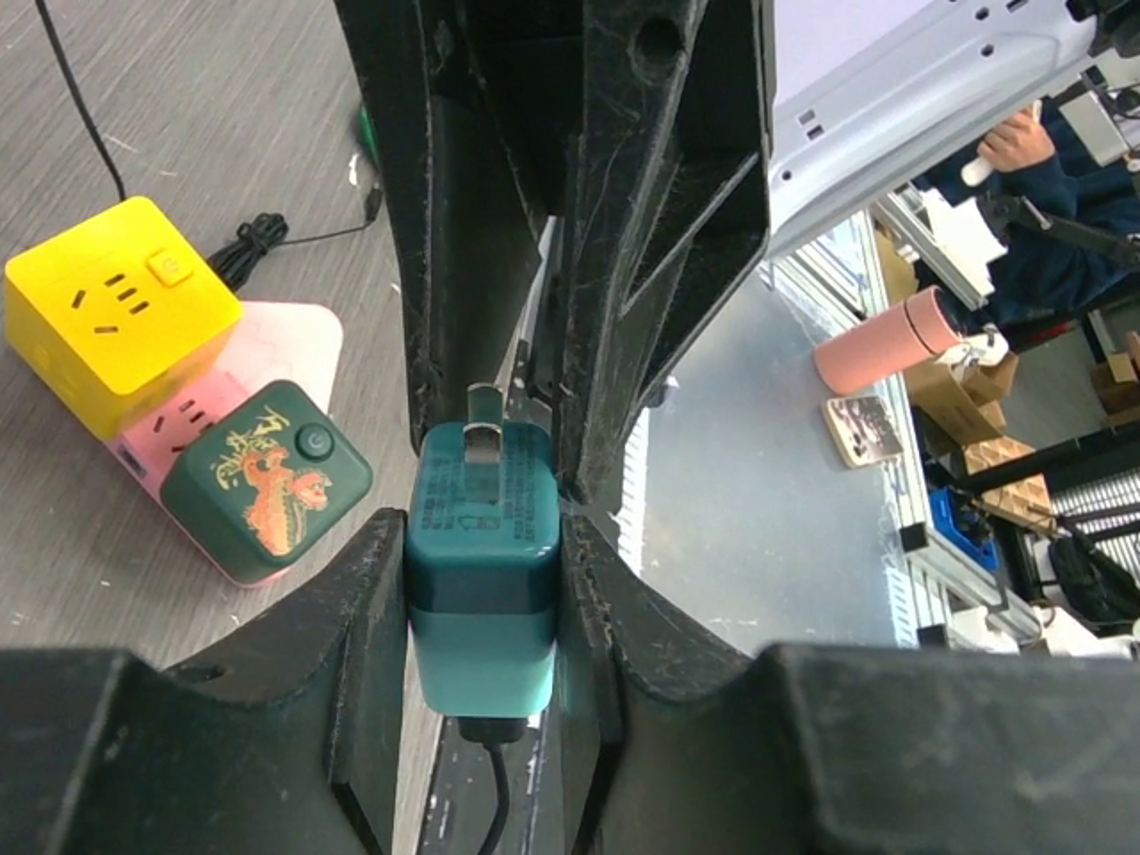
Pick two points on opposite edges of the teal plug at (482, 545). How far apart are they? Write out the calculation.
Real span ≈ 6.1 cm
Opposite edges: (476, 716), (489, 385)
Apparent span = √((489 − 476)² + (716 − 385)²) = 331 px
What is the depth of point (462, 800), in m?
0.37
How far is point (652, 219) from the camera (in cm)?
15.0
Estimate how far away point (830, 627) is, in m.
0.65
